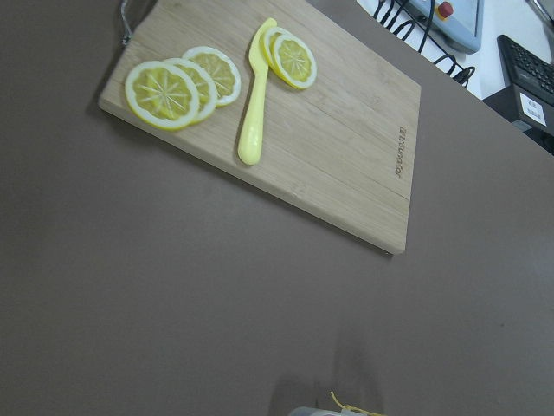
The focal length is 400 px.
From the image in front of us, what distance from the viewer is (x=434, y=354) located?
0.446m

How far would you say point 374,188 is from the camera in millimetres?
439

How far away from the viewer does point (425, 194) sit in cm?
50.8

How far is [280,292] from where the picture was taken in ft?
1.202

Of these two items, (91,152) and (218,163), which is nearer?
(91,152)

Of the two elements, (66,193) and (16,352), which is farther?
(66,193)

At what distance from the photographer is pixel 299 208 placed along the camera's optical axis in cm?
40.1

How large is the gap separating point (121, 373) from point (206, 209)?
0.467 feet

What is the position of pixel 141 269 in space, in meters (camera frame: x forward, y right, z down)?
(0.310, -0.104, 0.045)

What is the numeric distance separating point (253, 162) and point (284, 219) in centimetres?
6.6

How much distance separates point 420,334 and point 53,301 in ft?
1.183

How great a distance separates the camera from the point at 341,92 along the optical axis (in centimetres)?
45.1

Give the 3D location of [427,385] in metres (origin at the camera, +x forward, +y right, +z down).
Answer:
(0.430, 0.160, 0.187)

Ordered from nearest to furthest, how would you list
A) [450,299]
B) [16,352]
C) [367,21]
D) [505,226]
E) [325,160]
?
[16,352] < [325,160] < [450,299] < [367,21] < [505,226]

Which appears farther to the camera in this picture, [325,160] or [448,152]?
[448,152]

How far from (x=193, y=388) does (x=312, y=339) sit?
11.8cm

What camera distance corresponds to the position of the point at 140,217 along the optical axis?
0.319 meters

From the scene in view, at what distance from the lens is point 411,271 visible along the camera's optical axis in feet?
1.512

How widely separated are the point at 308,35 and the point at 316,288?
0.903ft

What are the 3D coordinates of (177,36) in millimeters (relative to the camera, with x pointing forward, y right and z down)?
(359, -90, -155)

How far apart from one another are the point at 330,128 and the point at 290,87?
0.060 m

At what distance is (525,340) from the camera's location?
1.770ft

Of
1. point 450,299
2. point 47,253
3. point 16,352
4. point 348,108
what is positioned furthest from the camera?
point 450,299
